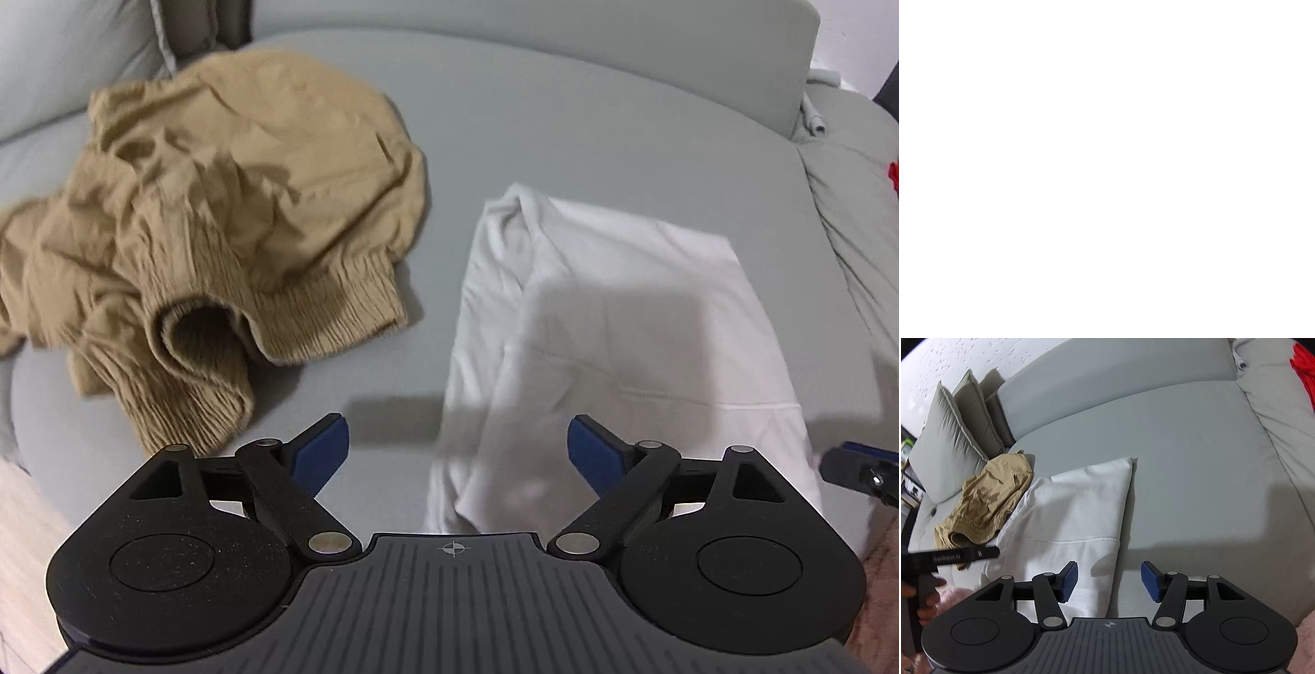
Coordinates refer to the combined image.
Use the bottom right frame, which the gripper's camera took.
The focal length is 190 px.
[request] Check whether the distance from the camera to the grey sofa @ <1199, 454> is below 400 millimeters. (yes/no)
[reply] Yes.
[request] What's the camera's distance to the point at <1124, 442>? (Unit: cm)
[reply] 32.8 centimeters.
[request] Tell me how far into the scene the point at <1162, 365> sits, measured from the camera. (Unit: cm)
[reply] 38.8 centimeters.
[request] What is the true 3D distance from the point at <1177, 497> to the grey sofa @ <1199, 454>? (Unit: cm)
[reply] 8.6 centimeters.
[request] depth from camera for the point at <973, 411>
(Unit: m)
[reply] 0.546 meters.
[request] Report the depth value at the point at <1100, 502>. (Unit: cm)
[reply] 23.9 centimeters.
